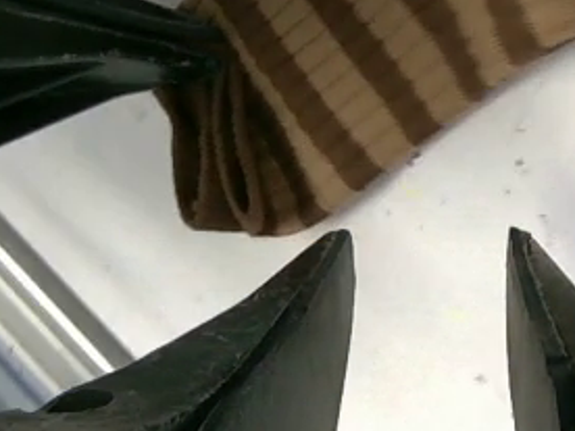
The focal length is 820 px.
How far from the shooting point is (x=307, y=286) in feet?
0.388

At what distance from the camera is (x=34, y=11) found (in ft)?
0.687

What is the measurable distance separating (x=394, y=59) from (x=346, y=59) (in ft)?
0.050

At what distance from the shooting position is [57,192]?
0.351 m

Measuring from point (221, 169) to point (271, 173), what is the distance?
0.58 inches

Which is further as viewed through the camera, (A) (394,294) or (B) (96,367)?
(B) (96,367)

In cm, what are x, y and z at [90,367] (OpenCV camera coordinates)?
(-8.4, 6.6, 39.1)

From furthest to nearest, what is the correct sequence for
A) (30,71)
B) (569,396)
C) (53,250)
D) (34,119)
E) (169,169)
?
1. (53,250)
2. (169,169)
3. (34,119)
4. (30,71)
5. (569,396)

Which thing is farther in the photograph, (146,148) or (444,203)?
(146,148)

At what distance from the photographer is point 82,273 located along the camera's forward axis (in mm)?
366

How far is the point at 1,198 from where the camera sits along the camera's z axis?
37.8 centimetres

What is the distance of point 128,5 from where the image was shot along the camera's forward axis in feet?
0.741

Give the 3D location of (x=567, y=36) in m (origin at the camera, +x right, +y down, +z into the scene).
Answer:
(0.065, -0.042, 0.181)

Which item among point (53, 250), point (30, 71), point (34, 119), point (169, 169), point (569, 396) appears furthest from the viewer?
point (53, 250)

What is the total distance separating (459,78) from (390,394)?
0.409 feet

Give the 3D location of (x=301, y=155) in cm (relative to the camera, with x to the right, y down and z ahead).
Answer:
(0.4, -1.8, 24.7)

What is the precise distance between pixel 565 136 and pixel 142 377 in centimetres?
14.6

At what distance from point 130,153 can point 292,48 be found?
0.099 meters

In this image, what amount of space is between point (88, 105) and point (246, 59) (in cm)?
4.8

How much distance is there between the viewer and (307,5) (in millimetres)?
226

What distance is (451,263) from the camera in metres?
0.244

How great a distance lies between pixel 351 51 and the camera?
0.733 feet

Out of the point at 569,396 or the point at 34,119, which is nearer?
the point at 569,396
